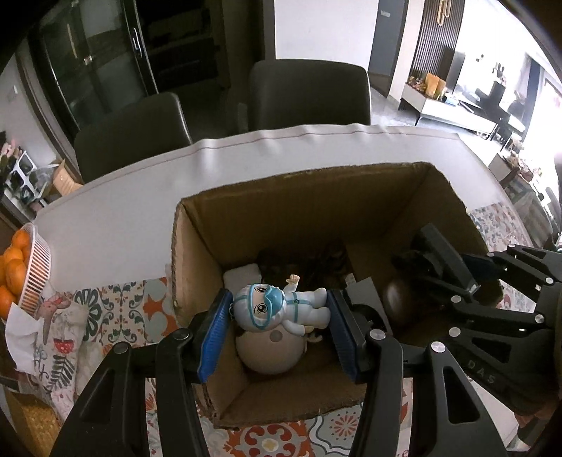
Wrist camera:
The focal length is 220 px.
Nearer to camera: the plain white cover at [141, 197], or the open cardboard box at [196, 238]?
the open cardboard box

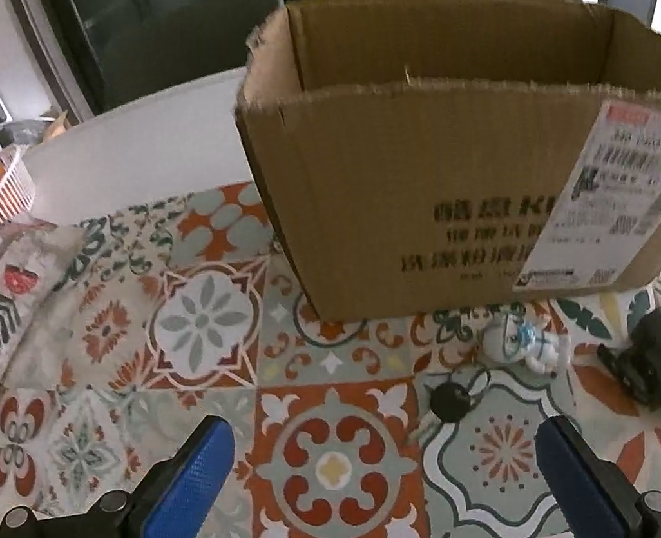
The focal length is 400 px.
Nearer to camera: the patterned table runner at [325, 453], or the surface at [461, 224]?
the surface at [461, 224]

